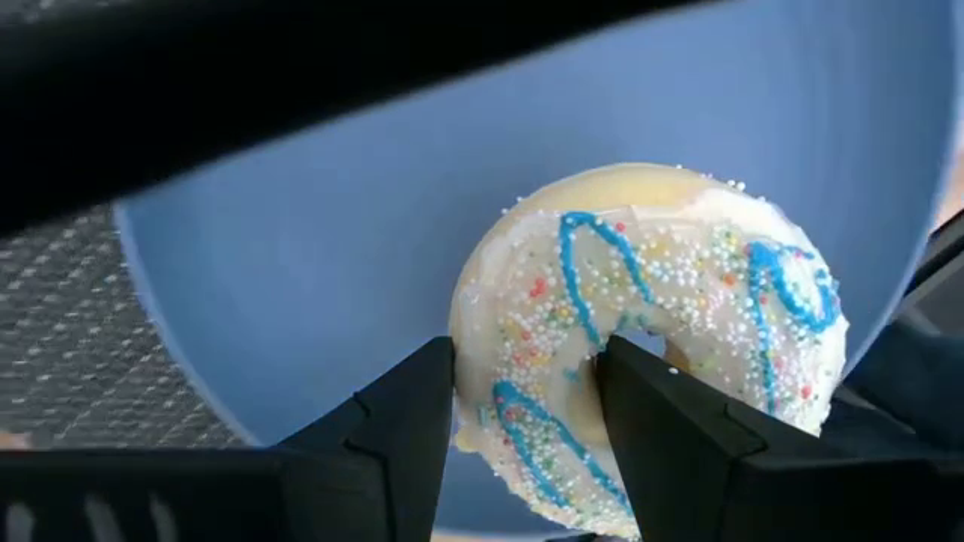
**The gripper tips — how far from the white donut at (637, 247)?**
1.5 in

